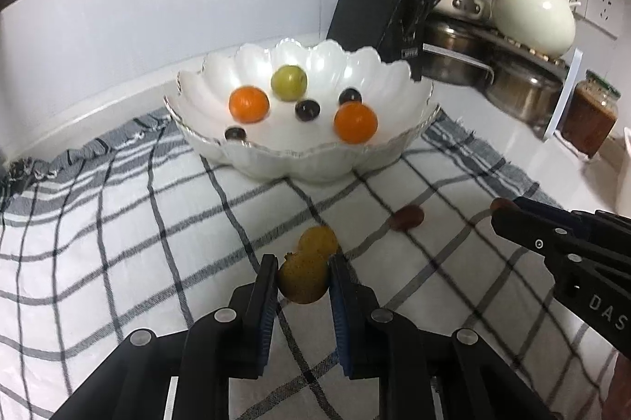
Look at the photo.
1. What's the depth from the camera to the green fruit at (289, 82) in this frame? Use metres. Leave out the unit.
0.337
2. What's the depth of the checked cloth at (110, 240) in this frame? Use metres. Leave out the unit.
0.210
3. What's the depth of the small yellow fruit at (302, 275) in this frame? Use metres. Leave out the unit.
0.109
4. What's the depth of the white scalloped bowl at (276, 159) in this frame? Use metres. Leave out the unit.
0.197
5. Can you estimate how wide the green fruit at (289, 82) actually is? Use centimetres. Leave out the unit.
4.6
